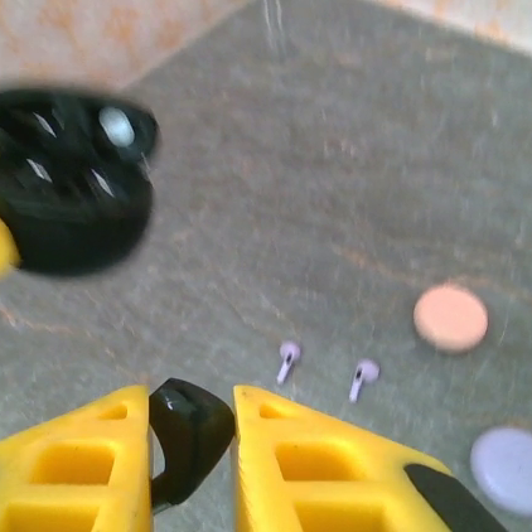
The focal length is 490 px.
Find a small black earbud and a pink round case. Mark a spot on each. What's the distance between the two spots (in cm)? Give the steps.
Small black earbud: at (190, 431), depth ≈ 8.1 cm
Pink round case: at (451, 317), depth ≈ 36.0 cm
Difference in the image plane ≈ 19.2 cm
Depth difference = 36.0 − 8.1 = 27.9 cm
Straight-line distance = √(difference in the image plane² + depth difference²) = √(19.2² + 27.9²) = 33.9 cm
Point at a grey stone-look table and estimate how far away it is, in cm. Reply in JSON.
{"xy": [354, 154], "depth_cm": 49.4}
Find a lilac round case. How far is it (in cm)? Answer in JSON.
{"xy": [517, 469], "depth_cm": 29.8}
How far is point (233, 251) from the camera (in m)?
0.461
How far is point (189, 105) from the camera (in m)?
0.597
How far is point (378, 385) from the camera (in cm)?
36.3
